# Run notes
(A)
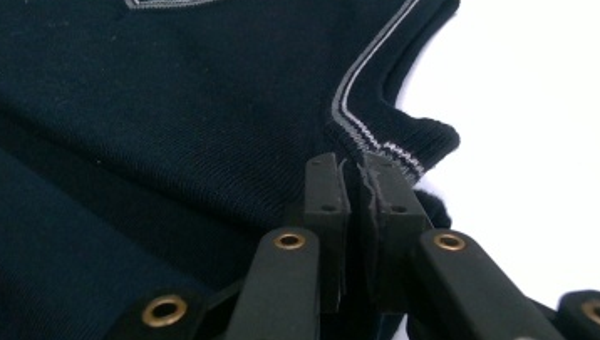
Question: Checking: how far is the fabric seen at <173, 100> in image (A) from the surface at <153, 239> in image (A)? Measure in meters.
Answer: Approximately 0.073 metres.

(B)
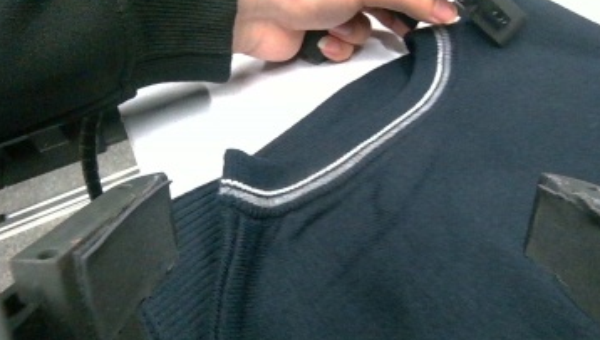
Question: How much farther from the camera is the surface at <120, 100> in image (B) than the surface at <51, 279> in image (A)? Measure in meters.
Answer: 0.074 metres.

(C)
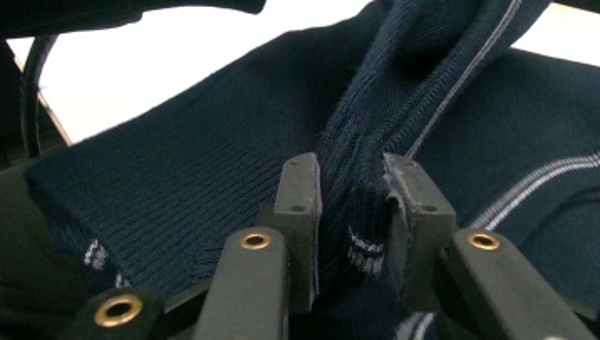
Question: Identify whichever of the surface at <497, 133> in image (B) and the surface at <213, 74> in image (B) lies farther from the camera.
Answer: The surface at <213, 74> in image (B).

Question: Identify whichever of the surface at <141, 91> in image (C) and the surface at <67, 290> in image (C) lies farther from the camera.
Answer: The surface at <141, 91> in image (C).

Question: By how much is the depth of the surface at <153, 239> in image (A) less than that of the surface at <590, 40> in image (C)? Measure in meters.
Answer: 0.190 metres.

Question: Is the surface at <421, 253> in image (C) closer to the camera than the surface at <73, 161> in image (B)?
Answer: Yes.

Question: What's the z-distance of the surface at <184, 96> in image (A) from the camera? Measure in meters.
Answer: Approximately 0.191 metres.

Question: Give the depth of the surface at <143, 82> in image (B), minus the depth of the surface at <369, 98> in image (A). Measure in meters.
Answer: 0.041 metres.

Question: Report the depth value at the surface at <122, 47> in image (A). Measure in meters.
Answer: Approximately 0.224 metres.

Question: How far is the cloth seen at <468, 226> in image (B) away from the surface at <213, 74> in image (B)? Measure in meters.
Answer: Approximately 0.169 metres.

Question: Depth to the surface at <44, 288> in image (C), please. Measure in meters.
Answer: Approximately 0.214 metres.

